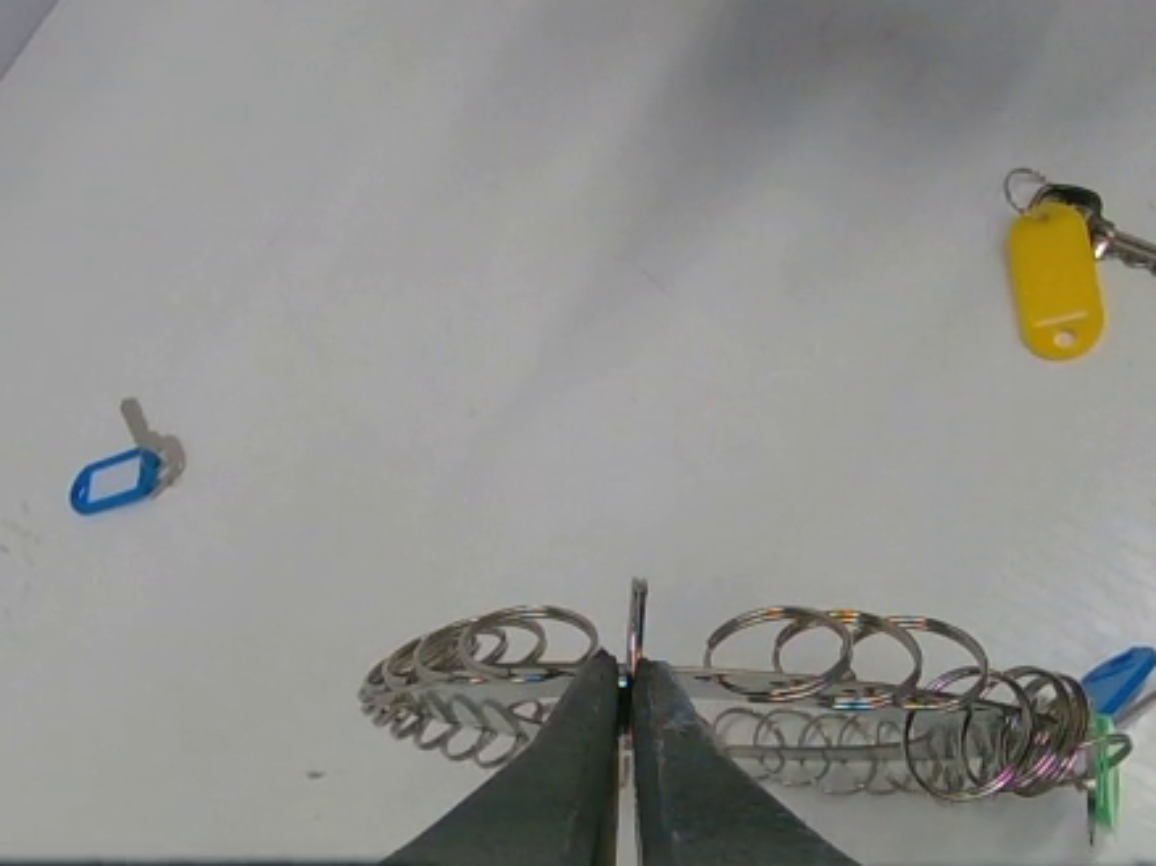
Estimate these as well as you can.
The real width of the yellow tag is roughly 0.022m.
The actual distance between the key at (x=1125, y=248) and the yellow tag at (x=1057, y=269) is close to 0.019m.
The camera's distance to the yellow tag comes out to 0.294m.
